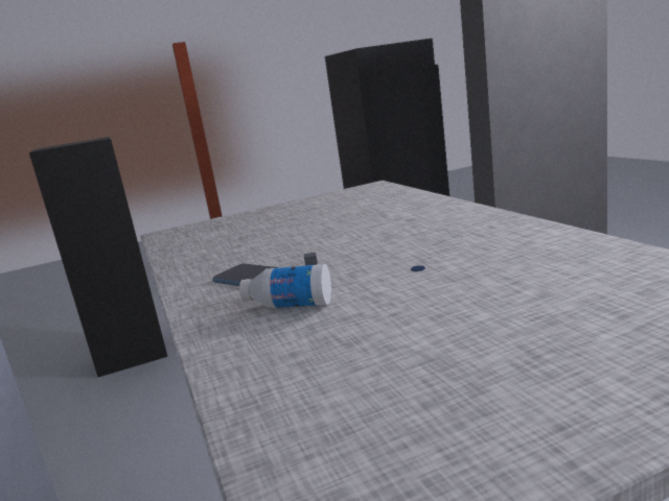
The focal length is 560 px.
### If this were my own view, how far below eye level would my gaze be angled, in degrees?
17

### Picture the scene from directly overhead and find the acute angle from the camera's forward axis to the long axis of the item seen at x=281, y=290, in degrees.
77

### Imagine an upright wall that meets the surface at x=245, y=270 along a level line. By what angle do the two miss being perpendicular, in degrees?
0

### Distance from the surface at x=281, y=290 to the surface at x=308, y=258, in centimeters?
17.7

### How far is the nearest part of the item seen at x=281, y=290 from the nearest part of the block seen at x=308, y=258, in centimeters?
12.0

